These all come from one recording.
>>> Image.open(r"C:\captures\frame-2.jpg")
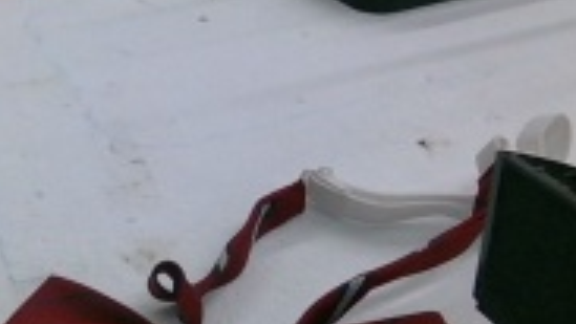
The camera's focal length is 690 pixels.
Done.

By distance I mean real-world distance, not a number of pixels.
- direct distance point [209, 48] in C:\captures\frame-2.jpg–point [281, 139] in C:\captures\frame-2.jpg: 92 mm
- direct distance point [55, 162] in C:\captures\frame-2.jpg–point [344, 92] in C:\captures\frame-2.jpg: 136 mm
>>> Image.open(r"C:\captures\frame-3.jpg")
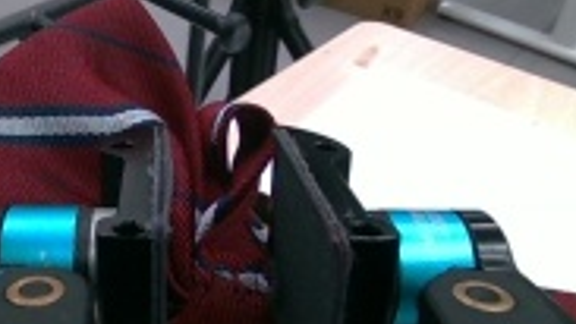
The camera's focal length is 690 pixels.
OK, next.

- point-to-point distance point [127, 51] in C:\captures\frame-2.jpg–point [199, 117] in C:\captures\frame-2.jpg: 75 mm
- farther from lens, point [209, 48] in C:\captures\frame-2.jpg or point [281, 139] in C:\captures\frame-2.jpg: Point [209, 48] in C:\captures\frame-2.jpg
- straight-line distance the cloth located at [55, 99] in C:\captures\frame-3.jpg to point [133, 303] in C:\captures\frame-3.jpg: 56 mm
